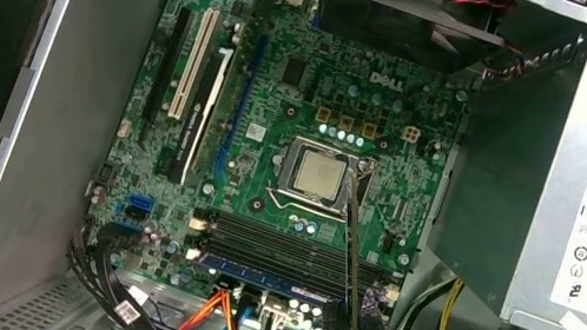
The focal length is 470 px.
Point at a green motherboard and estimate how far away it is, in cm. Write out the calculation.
Pixel: (310, 107)
Opposite edges: (133, 87), (434, 208)
Span in pixels = √((434 − 133)² + (208 − 87)²) = 324 px
Real span ≈ 24.8 cm
Distance from the camera = focal length × real span ÷ span in pixels = 470 × 24.8 ÷ 324 = 36.0 cm
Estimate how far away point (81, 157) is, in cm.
32.0
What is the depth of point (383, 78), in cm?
35.8
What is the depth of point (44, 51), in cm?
20.5
